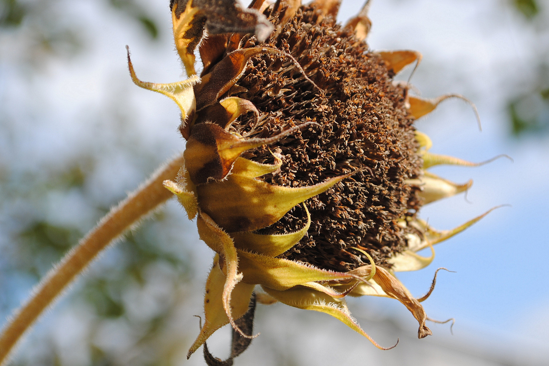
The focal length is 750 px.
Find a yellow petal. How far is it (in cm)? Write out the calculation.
Position in the image: (252, 201)
Endpoints: (199, 205), (342, 178)
Apparent size = √((342 - 199)² + (205 - 178)²) = 146 px
Actual size ≈ 4.8 cm
Depth = focal length × actual size / apparent size = 750 × 4.8 / 146 = 24.7 cm
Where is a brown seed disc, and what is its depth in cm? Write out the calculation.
Position in the image: (334, 142)
Endpoints: (297, 12), (378, 263)
Apparent size = √((378 - 297)² + (263 - 12)²) = 264 px
Actual size ≈ 9.5 cm
Depth = focal length × actual size / apparent size = 750 × 9.5 / 264 = 27.0 cm
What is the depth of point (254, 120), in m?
0.25
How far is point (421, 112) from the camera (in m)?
0.34
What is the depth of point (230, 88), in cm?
25.7
